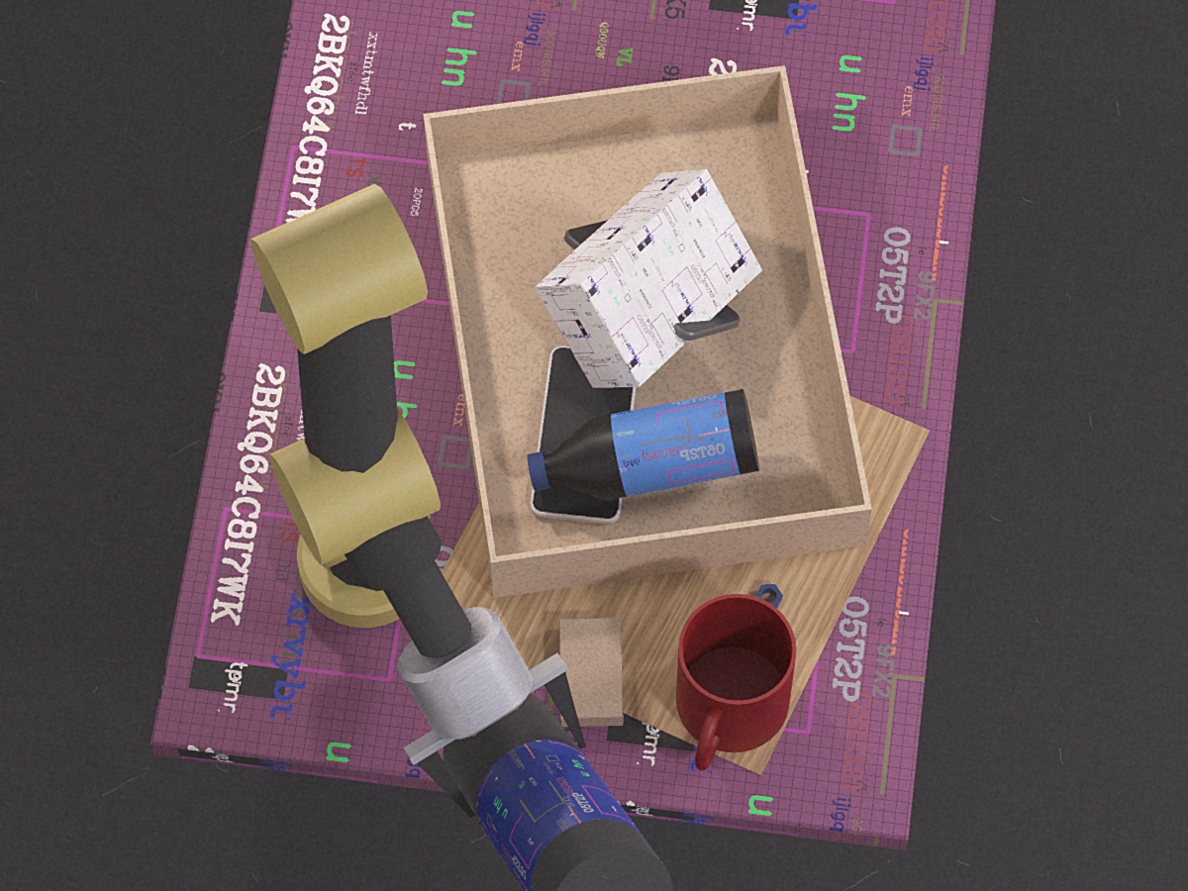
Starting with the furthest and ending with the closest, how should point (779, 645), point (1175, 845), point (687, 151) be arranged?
1. point (1175, 845)
2. point (687, 151)
3. point (779, 645)

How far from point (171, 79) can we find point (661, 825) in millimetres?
949

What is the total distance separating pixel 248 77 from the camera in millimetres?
3875

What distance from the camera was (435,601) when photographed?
253.4 centimetres

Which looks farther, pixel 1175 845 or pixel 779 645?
pixel 1175 845

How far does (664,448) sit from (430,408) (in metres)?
0.219

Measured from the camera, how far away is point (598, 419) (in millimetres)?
2965

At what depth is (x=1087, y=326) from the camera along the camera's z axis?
147.93 inches

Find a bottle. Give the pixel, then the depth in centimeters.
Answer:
(652, 448), 293.9 centimeters

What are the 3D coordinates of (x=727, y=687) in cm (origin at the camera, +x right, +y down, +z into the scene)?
(10.4, 19.0, 294.1)

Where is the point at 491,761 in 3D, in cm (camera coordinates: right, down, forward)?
(-7.2, 22.2, 263.0)

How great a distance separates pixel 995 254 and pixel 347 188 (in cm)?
90.3

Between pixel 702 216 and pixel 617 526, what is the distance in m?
0.257

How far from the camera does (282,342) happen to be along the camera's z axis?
3.069 metres

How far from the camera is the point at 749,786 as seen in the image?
291.4 cm

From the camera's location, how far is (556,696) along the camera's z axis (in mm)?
2616

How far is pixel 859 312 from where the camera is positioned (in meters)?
3.078

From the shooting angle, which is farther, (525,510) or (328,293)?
(525,510)
